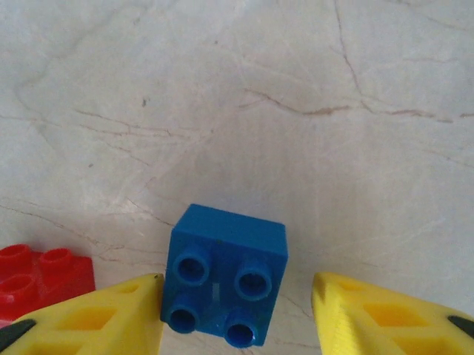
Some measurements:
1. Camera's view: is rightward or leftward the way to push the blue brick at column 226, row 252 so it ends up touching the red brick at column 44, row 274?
Leftward
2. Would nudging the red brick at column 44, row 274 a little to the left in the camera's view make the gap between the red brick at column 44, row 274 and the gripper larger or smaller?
Larger
